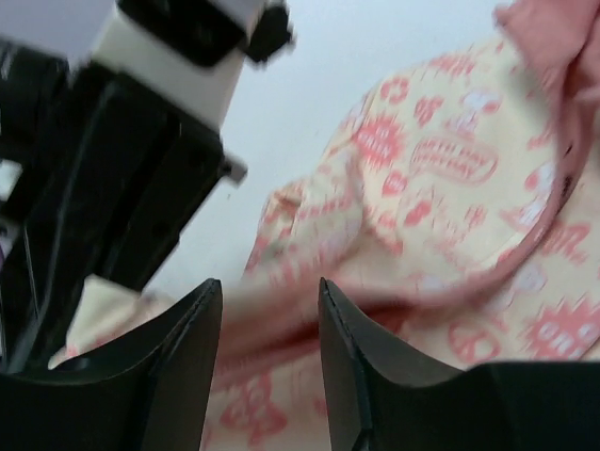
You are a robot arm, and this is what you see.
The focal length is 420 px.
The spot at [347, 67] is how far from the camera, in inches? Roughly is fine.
21 inches
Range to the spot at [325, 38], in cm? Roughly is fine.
60 centimeters
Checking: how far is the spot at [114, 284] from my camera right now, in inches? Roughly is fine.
6 inches
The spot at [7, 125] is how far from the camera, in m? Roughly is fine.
0.22 meters
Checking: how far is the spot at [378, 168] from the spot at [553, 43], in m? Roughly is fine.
0.16 meters
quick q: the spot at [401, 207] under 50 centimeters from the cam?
yes
